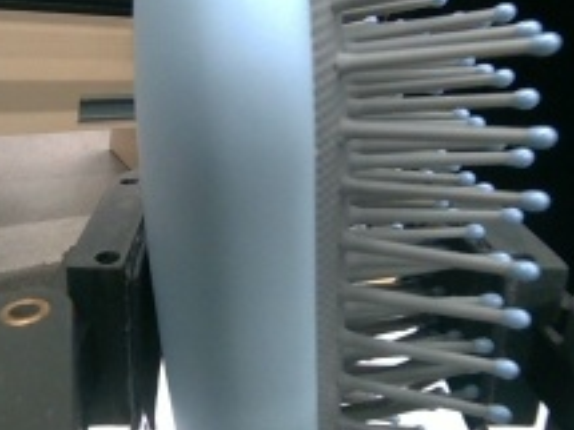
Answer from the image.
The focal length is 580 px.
The estimated depth of the point at (278, 324) from the camera is 68 millimetres.
The estimated depth of the point at (276, 316) from the camera is 68 millimetres.
The estimated depth of the point at (60, 161) from the camera is 1868 millimetres.
The estimated depth of the point at (129, 33) from the camera is 1291 millimetres.
The estimated depth of the point at (70, 134) from the camera is 2061 millimetres.
The estimated depth of the point at (391, 303) from the camera is 82 millimetres.
